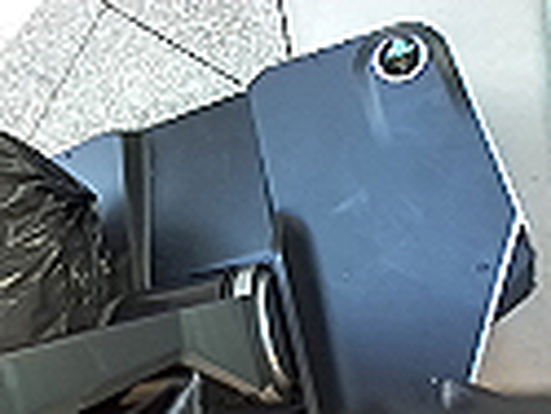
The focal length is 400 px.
estimated depth of the spot at (363, 99) (millimeters): 445
sensor-to-spot at (319, 138) distance (millimeters): 451
distance from camera to the spot at (125, 204) (millimeters): 521
camera depth of the spot at (390, 350) (millimeters): 383
less depth (the spot at (416, 63) vs the spot at (130, 134)): spot at (416, 63)
depth reading for the spot at (429, 244) (millimeters): 396
